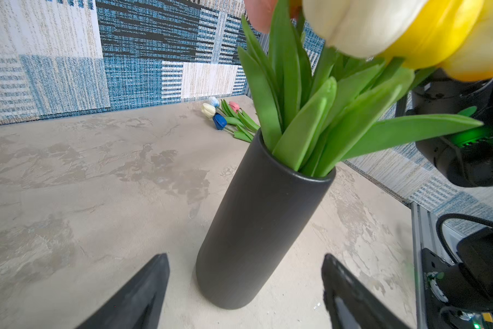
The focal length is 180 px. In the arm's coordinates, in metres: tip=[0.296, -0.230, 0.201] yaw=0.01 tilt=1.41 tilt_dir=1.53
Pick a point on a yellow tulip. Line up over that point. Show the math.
Yellow tulip: at (440, 28)
Going straight down, the gripper lands: below the image
Error right in the image: about 0.046 m
Error up in the image: about 0.034 m
Image right, in the arm's axes = (cos(yaw), sin(yaw)) = (cos(0.01), sin(0.01)) = (1.000, 0.010)
Image up, in the arm's axes = (-sin(yaw), cos(yaw)) = (-0.010, 1.000)
Move = error right * image right + error up * image up = 0.046 * (1.000, 0.010) + 0.034 * (-0.010, 1.000) = (0.046, 0.034) m
Goal = tip + move = (0.296, -0.230) + (0.046, 0.034) = (0.342, -0.196) m
Distance to move = sqrt(0.046^2 + 0.034^2) = 0.057 m
Lined up before moving (within 0.02 m)? 0.057 >= 0.02, so no
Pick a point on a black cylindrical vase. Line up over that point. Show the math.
Black cylindrical vase: at (272, 198)
Going straight down, the gripper lands: below the image
Error right in the image: about 0.022 m
Error up in the image: about 0.045 m
Image right, in the arm's axes = (cos(yaw), sin(yaw)) = (cos(0.01), sin(0.01)) = (1.000, 0.010)
Image up, in the arm's axes = (-sin(yaw), cos(yaw)) = (-0.010, 1.000)
Move = error right * image right + error up * image up = 0.022 * (1.000, 0.010) + 0.045 * (-0.010, 1.000) = (0.022, 0.045) m
Goal = tip + move = (0.296, -0.230) + (0.022, 0.045) = (0.318, -0.185) m
Distance to move = sqrt(0.022^2 + 0.045^2) = 0.050 m
Lined up before moving (within 0.02 m)? 0.050 >= 0.02, so no
